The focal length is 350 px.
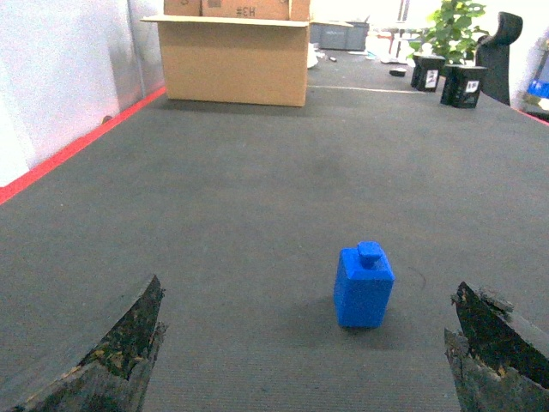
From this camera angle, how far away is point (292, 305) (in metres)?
0.388

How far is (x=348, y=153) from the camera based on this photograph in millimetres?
801

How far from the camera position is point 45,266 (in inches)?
16.84

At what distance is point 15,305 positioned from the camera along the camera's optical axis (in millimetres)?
373

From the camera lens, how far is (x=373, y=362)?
1.087ft

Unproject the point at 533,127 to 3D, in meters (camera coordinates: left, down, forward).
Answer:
(-0.774, -0.271, 1.066)

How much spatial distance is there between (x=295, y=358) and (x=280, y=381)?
2.8 cm

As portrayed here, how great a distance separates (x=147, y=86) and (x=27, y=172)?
2.141 feet

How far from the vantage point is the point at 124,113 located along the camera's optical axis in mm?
1013

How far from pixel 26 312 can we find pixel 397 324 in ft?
1.296

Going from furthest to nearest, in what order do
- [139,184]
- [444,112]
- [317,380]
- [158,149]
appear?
[444,112] > [158,149] > [139,184] > [317,380]

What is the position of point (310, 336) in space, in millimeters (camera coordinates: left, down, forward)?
(-28, 125, 354)

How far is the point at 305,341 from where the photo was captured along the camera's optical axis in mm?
350

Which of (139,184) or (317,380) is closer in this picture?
(317,380)

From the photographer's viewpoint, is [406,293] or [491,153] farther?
[491,153]

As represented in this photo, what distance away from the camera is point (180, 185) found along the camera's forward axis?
63.0cm

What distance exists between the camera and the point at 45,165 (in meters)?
0.707

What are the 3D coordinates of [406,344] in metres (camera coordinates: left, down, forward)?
(-0.124, 0.131, 0.349)

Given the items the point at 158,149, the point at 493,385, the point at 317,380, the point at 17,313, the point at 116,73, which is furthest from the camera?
the point at 116,73

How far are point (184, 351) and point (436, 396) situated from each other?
0.767 ft

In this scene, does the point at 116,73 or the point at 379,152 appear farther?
the point at 116,73

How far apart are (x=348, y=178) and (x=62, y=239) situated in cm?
49.1

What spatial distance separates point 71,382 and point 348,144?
84.2 cm
